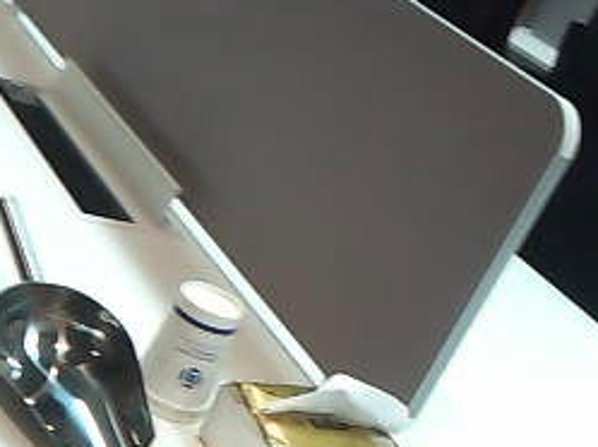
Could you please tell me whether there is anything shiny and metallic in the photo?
Yes, there is.
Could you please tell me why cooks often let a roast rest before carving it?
To help it keep its juices.
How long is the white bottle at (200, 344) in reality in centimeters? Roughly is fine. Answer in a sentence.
The real-world length of the white bottle at (200, 344) comes to approximately 12 cm.
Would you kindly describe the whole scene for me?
A large, flat grey-brown panel with pale edges fills much of the view, set at an angle over a white surface. Near the bottom are a shiny metal scoop, a small white container with a blue band and a crinkled gold-and-white package. A flat dark object lies at the left, and the background at the upper right is mostly black.
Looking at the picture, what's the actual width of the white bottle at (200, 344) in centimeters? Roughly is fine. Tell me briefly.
The width of the white bottle at (200, 344) is 6 cm.
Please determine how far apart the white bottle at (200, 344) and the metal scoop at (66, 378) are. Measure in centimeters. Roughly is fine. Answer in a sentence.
The actual distance between the white bottle at (200, 344) and the metal scoop at (66, 378) is close to 11 cm.
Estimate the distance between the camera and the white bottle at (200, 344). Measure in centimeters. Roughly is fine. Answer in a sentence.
From the lens, the white bottle at (200, 344) is about 86 cm away.
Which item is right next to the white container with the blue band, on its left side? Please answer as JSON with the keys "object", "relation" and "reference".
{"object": "shiny metal scoop", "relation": "next to", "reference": "white container with a blue band"}
